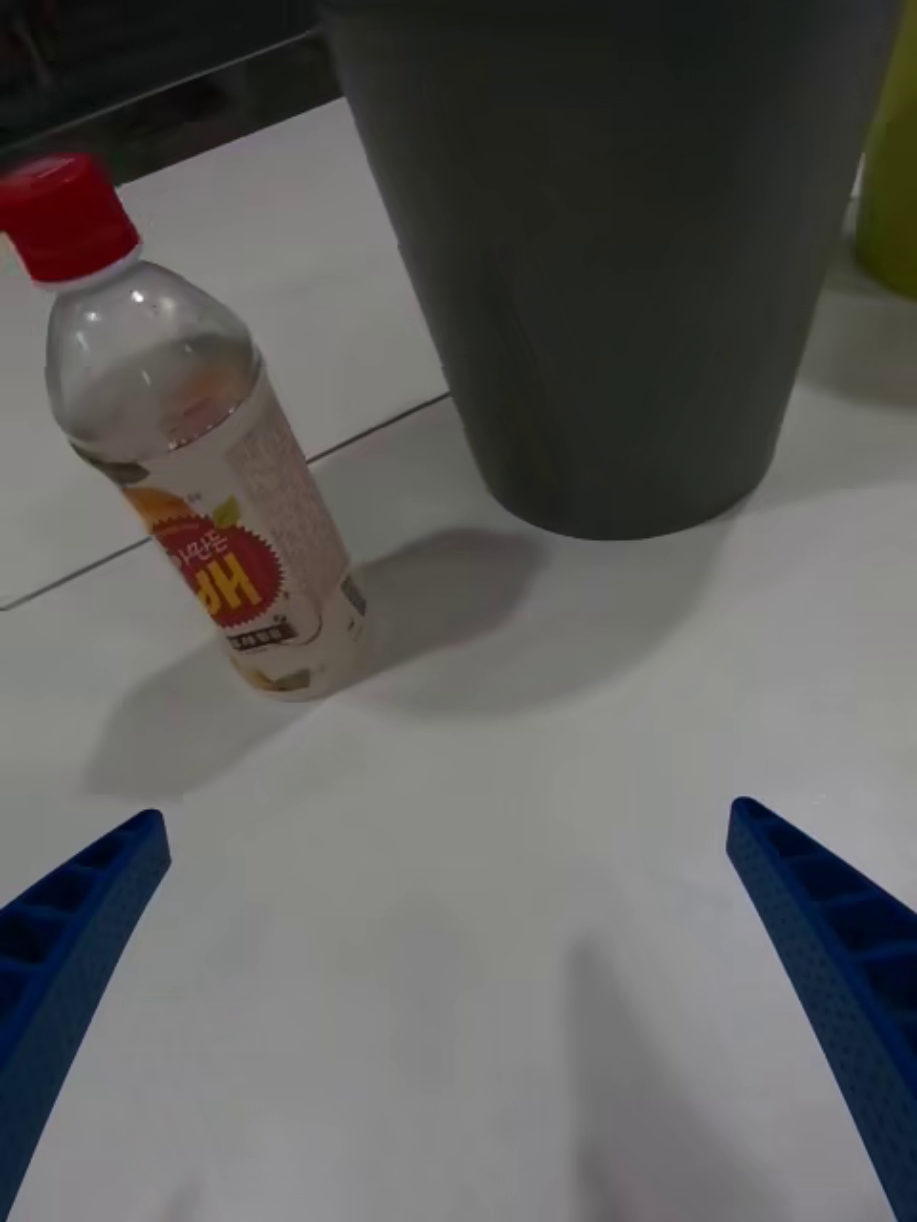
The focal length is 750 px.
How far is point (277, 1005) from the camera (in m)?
0.257
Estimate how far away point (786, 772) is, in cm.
27.1
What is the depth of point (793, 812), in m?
0.261
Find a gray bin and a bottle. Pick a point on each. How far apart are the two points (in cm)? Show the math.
Gray bin: pixel (610, 247), depth ≈ 23.3 cm
Bottle: pixel (201, 440), depth ≈ 22.8 cm
Difference across the image ≈ 14.0 cm
Depth difference = 23.3 - 22.8 = 0.5 cm
Straight-line distance = √(difference across the image² + depth difference²) = √(14.0² + 0.5²) = 14.0 cm
